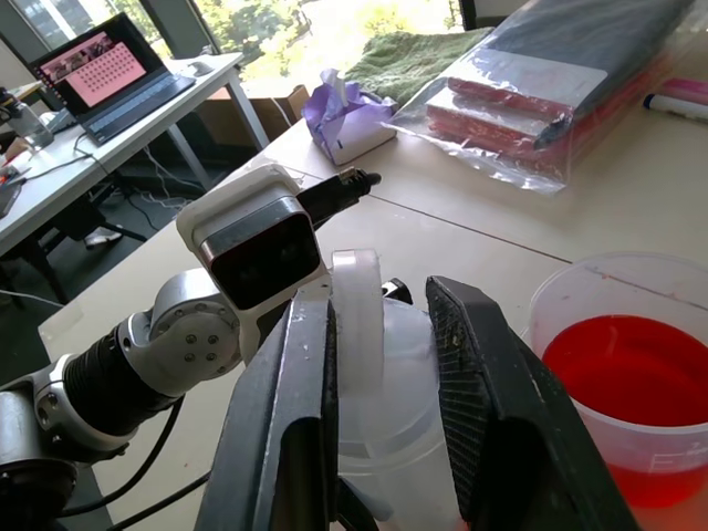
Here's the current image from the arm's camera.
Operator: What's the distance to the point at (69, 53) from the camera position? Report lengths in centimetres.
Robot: 113.7 centimetres
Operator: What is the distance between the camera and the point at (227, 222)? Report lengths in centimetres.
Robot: 14.7 centimetres
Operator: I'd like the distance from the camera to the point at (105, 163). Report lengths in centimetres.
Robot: 102.7 centimetres
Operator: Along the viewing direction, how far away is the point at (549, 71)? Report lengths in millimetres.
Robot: 416 millimetres
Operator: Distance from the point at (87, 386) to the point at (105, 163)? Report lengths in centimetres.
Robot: 96.1 centimetres
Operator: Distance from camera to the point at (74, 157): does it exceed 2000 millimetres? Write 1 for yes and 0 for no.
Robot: 0
